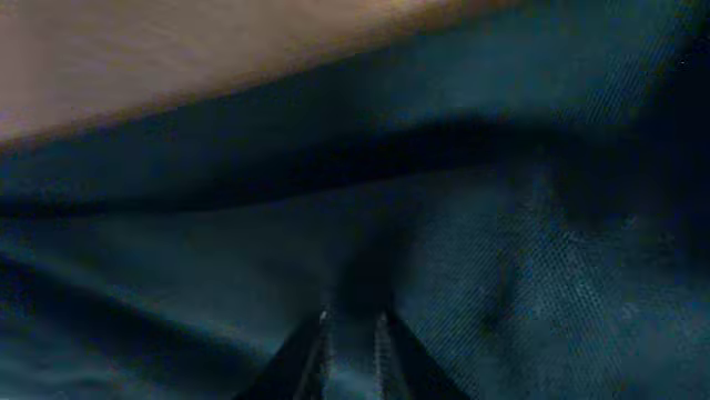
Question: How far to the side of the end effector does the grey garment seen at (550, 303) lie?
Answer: Right by 5.7 cm.

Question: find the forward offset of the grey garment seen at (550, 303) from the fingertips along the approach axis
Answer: 0.9 cm.

